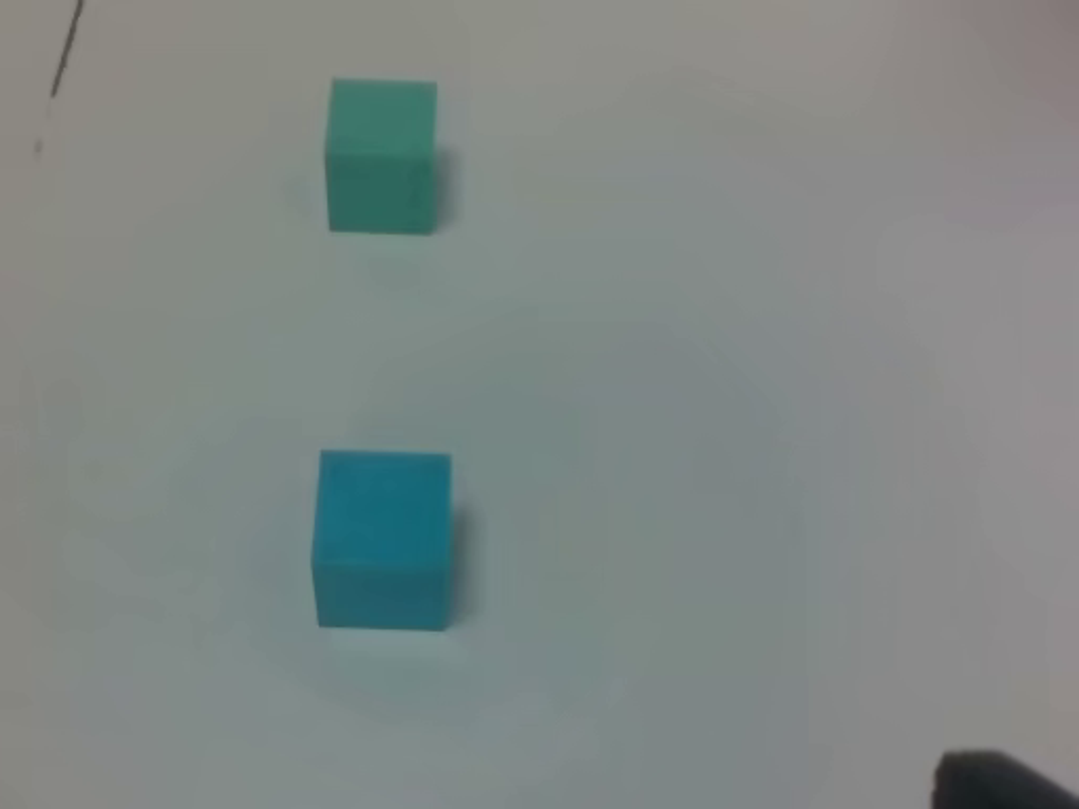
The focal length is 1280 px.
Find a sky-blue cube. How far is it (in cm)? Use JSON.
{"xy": [385, 539], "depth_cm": 37.5}
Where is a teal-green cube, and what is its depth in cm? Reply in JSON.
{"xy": [385, 155], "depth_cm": 47.5}
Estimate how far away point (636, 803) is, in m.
0.372
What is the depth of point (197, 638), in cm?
40.0
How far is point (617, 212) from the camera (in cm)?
51.8
